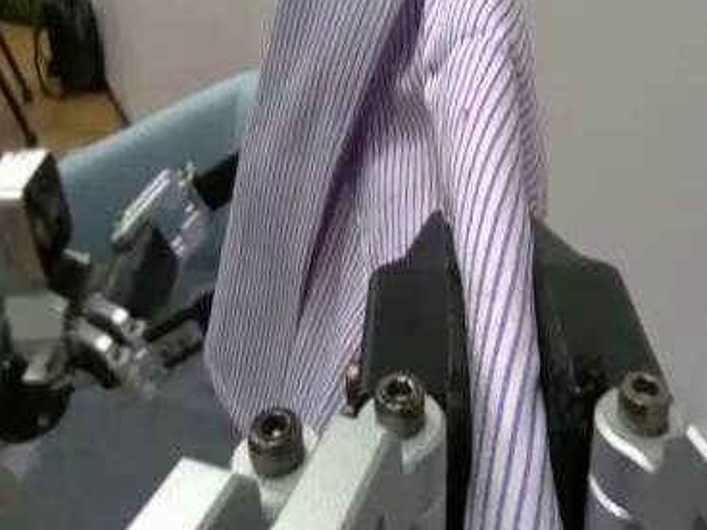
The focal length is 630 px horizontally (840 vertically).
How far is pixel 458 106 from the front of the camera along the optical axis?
137 mm

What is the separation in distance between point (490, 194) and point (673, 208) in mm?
673

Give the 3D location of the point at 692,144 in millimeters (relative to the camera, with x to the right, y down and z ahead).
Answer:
(387, -103, 670)

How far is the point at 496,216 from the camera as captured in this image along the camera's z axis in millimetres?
120

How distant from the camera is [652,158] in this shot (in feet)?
2.350

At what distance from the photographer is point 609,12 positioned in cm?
75.9

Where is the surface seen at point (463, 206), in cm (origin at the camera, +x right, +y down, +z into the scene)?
(2.3, -0.9, 12.4)

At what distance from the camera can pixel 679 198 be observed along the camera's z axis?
686mm

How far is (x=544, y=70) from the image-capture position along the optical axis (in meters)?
0.860

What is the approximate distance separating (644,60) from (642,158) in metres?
0.089

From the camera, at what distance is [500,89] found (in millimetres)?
134

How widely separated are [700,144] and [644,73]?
0.100 metres

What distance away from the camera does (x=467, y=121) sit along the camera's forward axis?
0.436 feet

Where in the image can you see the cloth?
[448,183]
